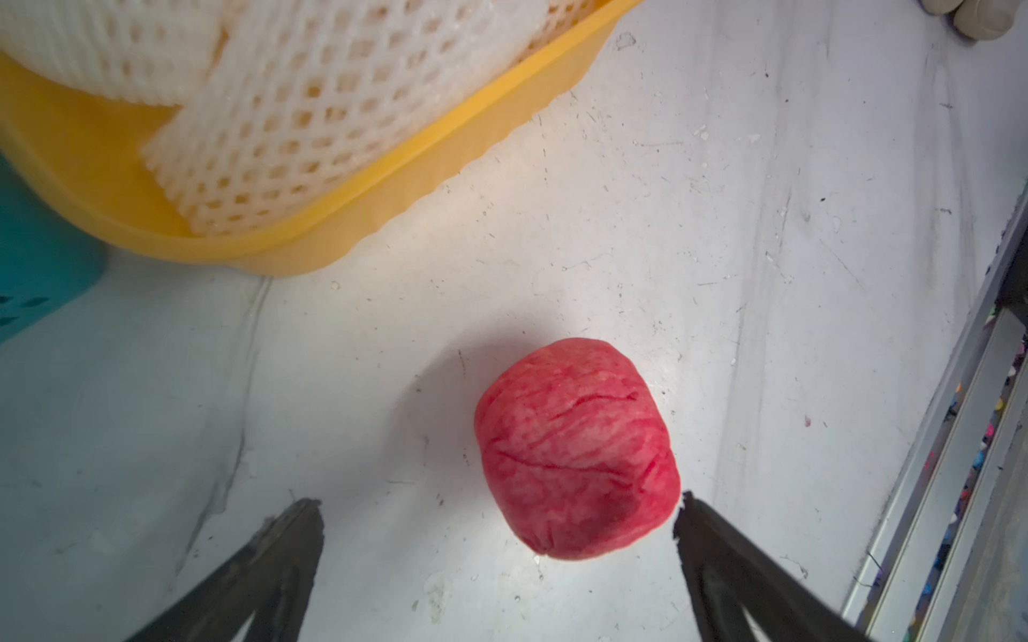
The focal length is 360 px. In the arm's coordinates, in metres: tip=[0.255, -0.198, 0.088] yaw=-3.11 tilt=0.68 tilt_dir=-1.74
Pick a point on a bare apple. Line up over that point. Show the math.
Bare apple: pixel (575, 450)
Spot straight below the gripper: (494, 496)
Error right in the image ≈ 0.023 m
Error up in the image ≈ 0.015 m
Image right, in the arm's axes = (cos(yaw), sin(yaw)) = (cos(-3.11), sin(-3.11)) = (-1.000, -0.032)
Image up, in the arm's axes = (-sin(yaw), cos(yaw)) = (0.032, -1.000)
Move = error right · image right + error up · image up = 0.023 · (-1.000, -0.032) + 0.015 · (0.032, -1.000) = (-0.023, -0.016) m
New position = tip + move = (0.255, -0.198) + (-0.023, -0.016) = (0.232, -0.214) m
Distance to move = √((-0.023)² + (-0.016)²) = 0.028 m
Lined up to begin with (within 0.02 m)? 0.028 ≥ 0.02, so no
